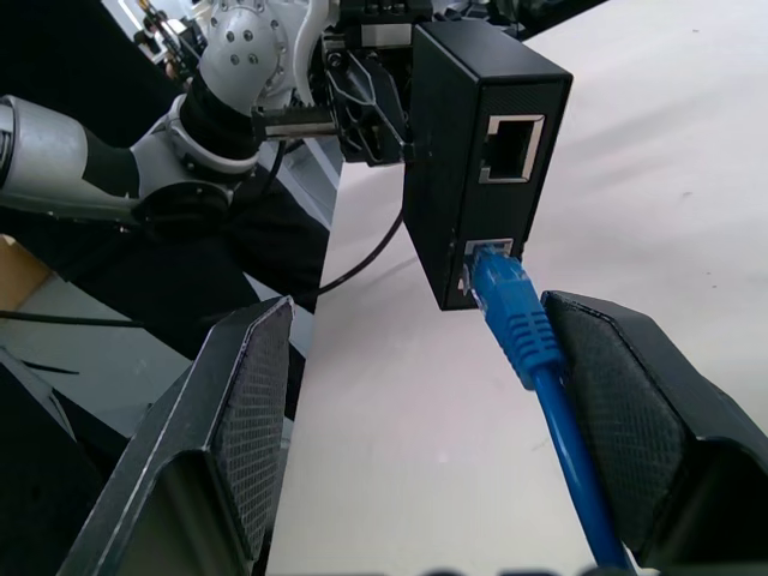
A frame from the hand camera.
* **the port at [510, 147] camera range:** 4 inches
